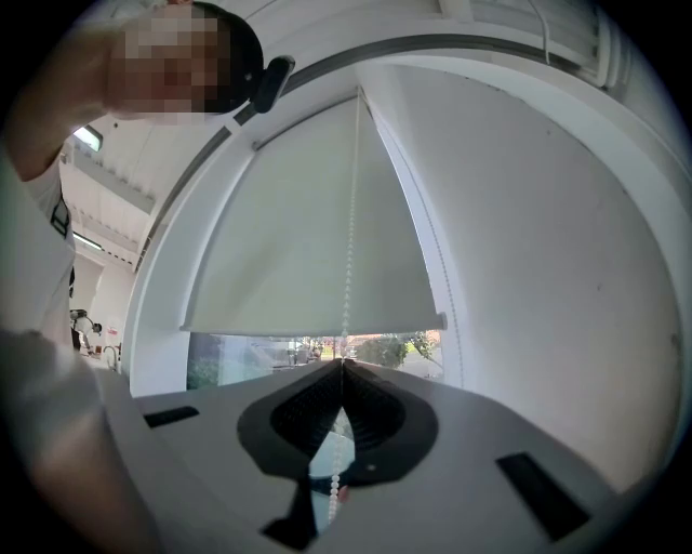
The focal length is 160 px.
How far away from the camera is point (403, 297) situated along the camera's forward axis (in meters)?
0.207

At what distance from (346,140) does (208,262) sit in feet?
2.079

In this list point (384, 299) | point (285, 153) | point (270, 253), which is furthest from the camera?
point (285, 153)

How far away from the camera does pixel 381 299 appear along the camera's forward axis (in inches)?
8.46

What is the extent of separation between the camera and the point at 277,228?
1.225ft

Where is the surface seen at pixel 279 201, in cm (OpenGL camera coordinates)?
(-19.1, 21.9, -42.2)

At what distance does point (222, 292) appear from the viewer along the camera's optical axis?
37.4 cm

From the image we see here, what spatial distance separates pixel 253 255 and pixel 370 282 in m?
0.309

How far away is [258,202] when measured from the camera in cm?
47.7

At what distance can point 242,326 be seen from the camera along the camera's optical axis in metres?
0.295

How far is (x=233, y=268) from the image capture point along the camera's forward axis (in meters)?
0.392

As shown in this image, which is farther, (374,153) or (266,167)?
(266,167)

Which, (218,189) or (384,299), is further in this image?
(218,189)

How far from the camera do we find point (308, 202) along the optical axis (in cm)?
36.5

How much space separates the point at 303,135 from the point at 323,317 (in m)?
0.825

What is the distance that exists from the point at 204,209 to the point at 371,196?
73.7cm

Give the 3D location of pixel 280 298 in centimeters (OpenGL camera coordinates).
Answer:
(-11.9, -3.6, -28.2)

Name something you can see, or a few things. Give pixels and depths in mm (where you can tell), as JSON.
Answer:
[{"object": "chain", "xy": [348, 272]}, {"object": "blind", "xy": [302, 239], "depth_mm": 318}]
